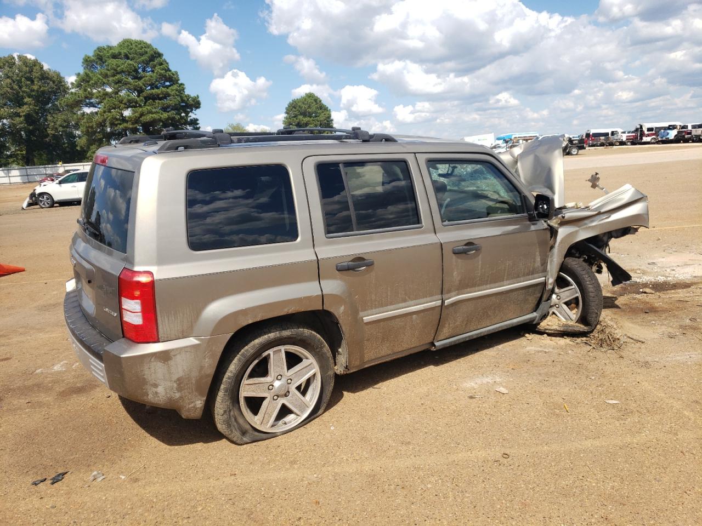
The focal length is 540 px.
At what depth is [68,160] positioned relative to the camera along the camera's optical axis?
244ft

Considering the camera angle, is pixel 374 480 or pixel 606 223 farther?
pixel 606 223

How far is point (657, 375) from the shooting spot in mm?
4305

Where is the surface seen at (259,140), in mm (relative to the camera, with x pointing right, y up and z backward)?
(-669, 892, -3939)

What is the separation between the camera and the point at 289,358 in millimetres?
3658

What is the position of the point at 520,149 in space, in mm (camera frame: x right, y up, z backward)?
(1844, 1240, -5898)

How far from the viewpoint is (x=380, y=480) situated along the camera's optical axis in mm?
3098

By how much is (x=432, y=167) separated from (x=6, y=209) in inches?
1049

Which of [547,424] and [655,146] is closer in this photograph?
[547,424]

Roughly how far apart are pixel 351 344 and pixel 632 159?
124ft

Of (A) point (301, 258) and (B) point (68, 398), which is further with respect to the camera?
(B) point (68, 398)

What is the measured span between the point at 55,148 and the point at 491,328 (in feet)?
264

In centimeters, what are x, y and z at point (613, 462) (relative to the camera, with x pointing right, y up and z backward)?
(154, -118, -319)

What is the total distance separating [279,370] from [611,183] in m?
19.5

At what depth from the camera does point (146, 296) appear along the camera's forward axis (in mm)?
2994

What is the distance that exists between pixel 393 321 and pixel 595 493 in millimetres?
1675

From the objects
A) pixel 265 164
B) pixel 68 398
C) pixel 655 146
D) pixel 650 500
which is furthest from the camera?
pixel 655 146

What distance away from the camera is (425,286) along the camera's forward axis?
13.3 ft

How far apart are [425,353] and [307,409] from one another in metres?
1.64

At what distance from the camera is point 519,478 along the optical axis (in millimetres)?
3068

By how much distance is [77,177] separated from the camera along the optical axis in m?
24.3

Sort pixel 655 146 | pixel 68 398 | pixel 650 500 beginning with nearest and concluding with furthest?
pixel 650 500, pixel 68 398, pixel 655 146

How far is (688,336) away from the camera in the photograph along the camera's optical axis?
5051 millimetres
